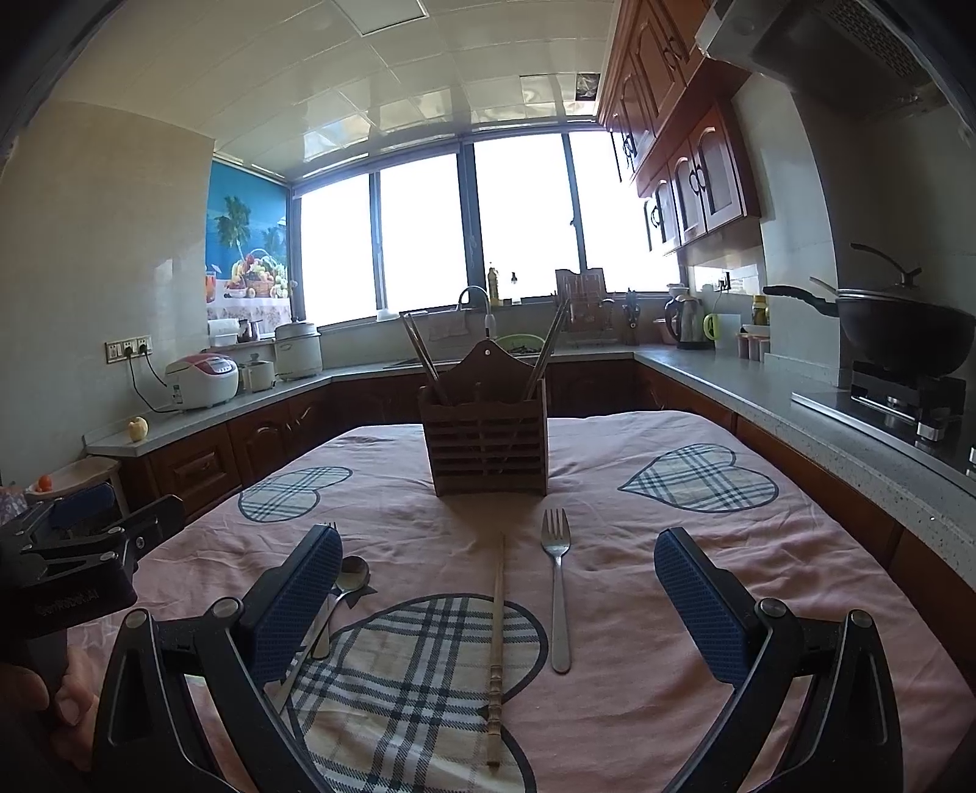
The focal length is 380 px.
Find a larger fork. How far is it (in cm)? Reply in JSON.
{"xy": [554, 529], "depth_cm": 35.1}
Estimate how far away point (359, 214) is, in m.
2.194
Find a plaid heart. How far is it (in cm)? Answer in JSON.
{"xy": [699, 477], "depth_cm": 40.7}
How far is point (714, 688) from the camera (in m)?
0.145
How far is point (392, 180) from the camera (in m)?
2.118
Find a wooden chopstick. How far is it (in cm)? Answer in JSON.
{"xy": [496, 662], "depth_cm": 20.2}
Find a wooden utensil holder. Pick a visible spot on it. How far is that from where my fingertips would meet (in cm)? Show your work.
Where the fingertips would meet: pixel (497, 521), depth ≈ 12.9 cm
Wooden utensil holder: pixel (482, 447), depth ≈ 43.9 cm
Ahead = object depth − fingertip depth = 43.9 − 12.9 = 31.0 cm
Right of the fingertips ≈ -1.5 cm
Down from the fingertips ≈ -0.3 cm
Total distance = √(ahead² + right² + down²) = √(31.0² + (-1.5)² + (-0.3)²) = 31.0 cm
